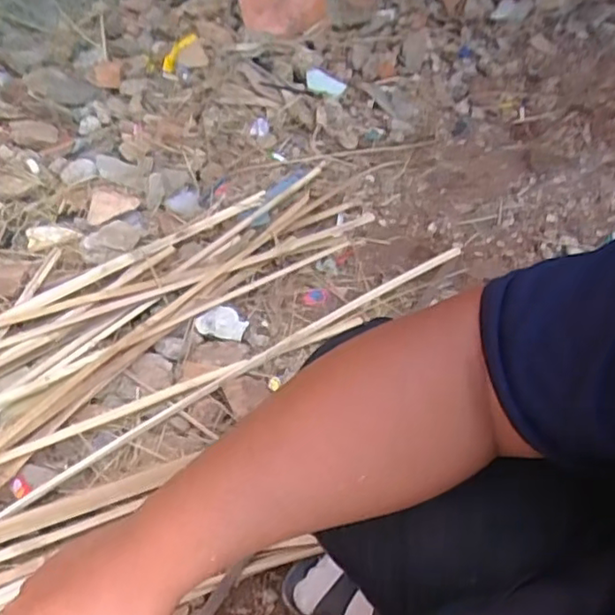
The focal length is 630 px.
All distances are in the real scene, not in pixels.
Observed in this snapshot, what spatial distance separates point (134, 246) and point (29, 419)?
336 millimetres

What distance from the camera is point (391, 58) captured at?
144.2 cm

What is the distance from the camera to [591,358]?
0.978ft

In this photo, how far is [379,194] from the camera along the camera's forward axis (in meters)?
1.168

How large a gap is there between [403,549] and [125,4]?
1611 mm

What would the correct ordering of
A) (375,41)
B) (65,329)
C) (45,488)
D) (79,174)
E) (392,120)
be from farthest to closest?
1. (375,41)
2. (392,120)
3. (79,174)
4. (65,329)
5. (45,488)

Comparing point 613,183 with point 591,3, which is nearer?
point 613,183

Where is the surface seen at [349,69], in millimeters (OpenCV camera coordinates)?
(94, -532, 1399)

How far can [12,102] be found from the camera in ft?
4.249

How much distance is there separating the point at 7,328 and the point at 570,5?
1.587 meters

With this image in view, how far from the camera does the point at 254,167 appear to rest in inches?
47.02

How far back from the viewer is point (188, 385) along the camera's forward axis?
88.2 centimetres

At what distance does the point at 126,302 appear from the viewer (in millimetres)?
950

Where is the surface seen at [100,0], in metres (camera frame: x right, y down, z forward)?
(-0.514, -0.762, 1.552)

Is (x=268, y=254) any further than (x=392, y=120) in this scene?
No

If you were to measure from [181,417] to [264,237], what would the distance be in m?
0.326

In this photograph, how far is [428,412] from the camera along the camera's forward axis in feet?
1.117

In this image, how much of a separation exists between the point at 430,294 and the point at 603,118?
64.7 centimetres

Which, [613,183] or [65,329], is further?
[613,183]

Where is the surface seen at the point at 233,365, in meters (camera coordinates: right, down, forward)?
(-0.107, 0.084, 0.909)

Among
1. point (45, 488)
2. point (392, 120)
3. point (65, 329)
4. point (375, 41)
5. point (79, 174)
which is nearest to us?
point (45, 488)

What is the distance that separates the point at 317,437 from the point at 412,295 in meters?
0.712

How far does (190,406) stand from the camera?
87.8 centimetres
